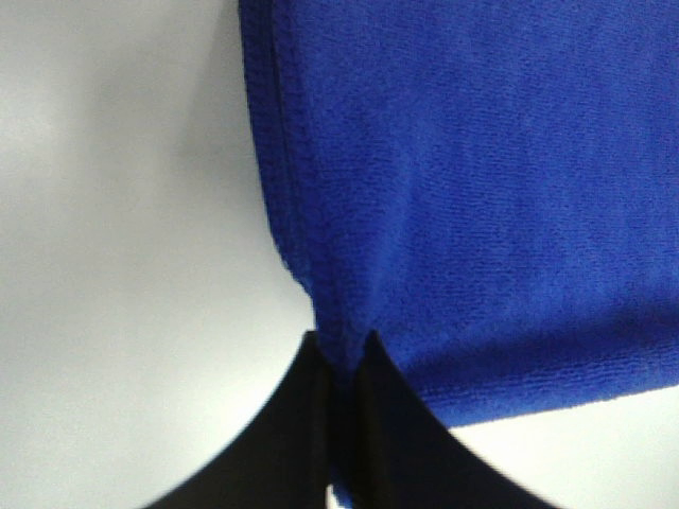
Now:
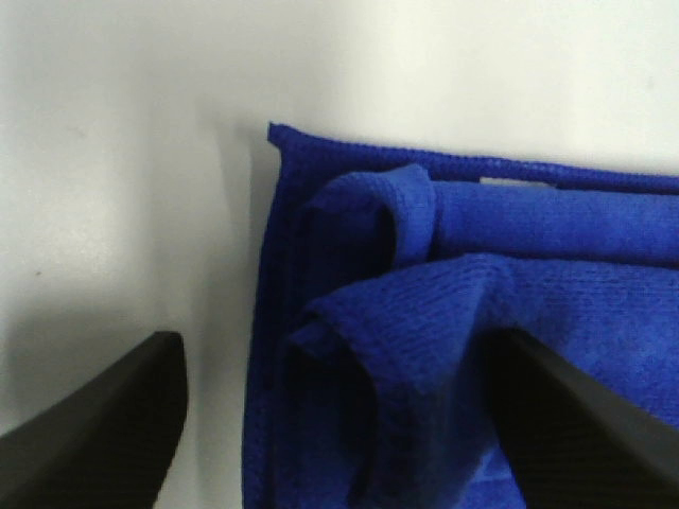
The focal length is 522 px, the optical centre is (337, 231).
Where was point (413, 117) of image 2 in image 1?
out of view
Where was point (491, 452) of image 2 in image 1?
moved
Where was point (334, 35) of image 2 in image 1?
out of view
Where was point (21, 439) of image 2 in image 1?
on the gripper
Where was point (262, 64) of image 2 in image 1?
out of view
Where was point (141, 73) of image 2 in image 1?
out of view
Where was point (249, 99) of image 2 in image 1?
out of view
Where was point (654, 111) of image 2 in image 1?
out of view
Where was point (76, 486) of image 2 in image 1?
on the gripper
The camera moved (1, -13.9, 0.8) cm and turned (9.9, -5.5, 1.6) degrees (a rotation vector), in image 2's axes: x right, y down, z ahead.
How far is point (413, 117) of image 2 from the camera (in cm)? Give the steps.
In image 1: out of view, so can't triangulate
Depth by eye ~ 13.8 cm
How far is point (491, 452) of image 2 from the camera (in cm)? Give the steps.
In image 1: it moved, so can't triangulate
Depth by eye ~ 11.8 cm
